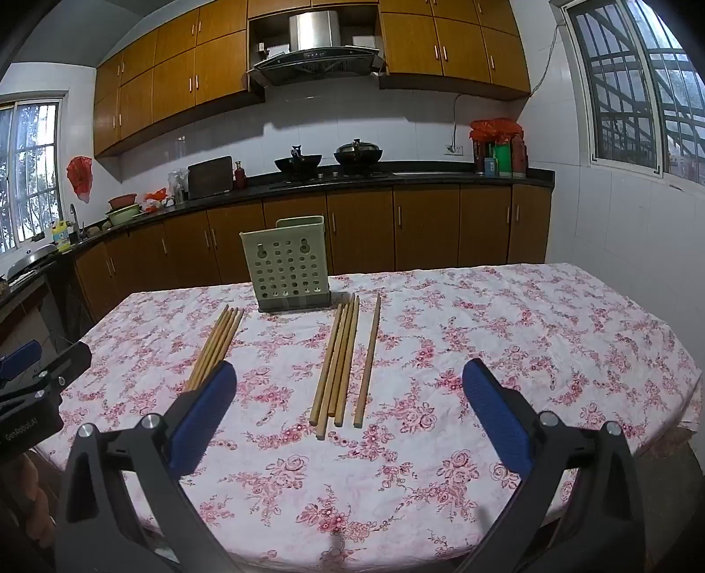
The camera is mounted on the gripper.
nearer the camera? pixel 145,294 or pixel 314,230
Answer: pixel 314,230
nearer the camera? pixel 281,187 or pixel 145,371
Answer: pixel 145,371
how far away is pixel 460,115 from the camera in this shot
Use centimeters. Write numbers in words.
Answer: one hundred seventy-seven centimetres
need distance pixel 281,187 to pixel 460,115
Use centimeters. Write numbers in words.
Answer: one hundred fifty-four centimetres
